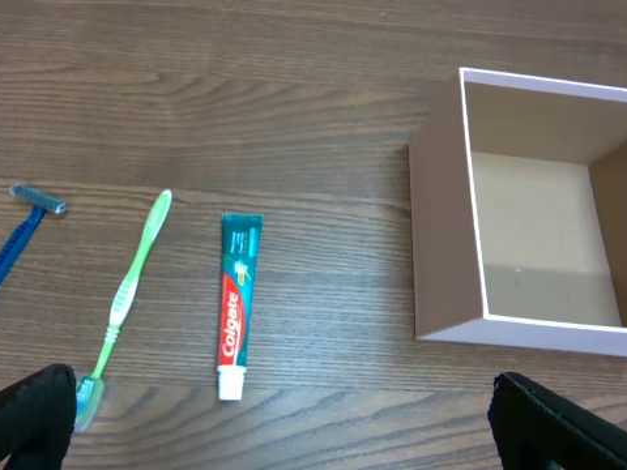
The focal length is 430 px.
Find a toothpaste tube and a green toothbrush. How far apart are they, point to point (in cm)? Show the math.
Toothpaste tube: pixel (239, 226), depth ≈ 34.9 cm
Green toothbrush: pixel (92, 385), depth ≈ 29.9 cm
Gap across the image ≈ 15.1 cm
Depth gap = 34.9 - 29.9 = 5.0 cm
Distance = √(gap across the image² + depth gap²) = √(15.1² + 5.0²) = 15.9 cm
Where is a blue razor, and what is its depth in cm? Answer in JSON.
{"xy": [45, 203], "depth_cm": 33.5}
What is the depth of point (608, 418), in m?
0.33
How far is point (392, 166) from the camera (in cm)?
39.5
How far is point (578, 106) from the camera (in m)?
0.34
